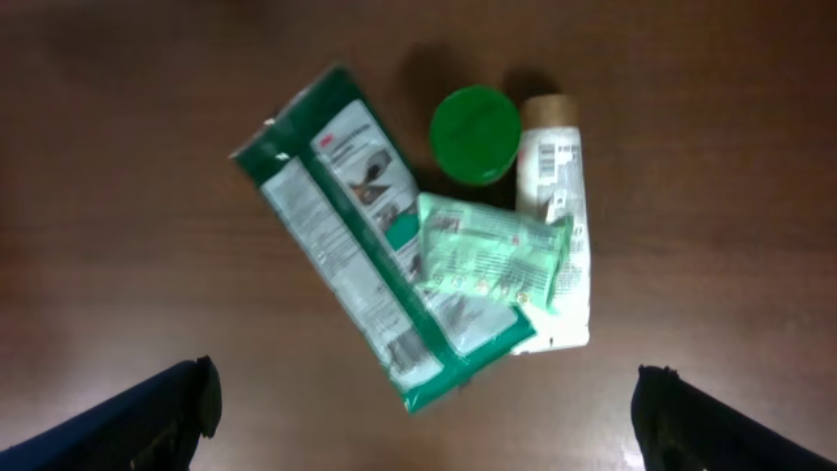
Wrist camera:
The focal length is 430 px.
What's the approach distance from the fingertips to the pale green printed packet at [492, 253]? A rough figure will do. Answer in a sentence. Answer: Depth-wise, along the approach, the pale green printed packet at [492, 253] lies in front of the fingers by 23 cm.
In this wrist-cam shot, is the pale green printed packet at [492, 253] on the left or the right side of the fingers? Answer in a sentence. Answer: Measured against the claw, the pale green printed packet at [492, 253] lies right.
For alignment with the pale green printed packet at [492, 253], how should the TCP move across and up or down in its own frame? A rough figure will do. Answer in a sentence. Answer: To center the pale green printed packet at [492, 253] on the tool axis, the gripper moves 6 cm to the right and 8 cm down.
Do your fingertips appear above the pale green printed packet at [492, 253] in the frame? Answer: No.
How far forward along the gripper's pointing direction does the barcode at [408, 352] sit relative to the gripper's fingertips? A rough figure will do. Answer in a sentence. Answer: In the pointing direction, the distance still to close between the jaws and the barcode at [408, 352] is 24 cm.
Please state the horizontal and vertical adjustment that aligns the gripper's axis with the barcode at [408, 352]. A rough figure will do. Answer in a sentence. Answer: Aligning the claw with the barcode at [408, 352] in the gripper's own frame takes 1 cm to the left and 19 cm down.
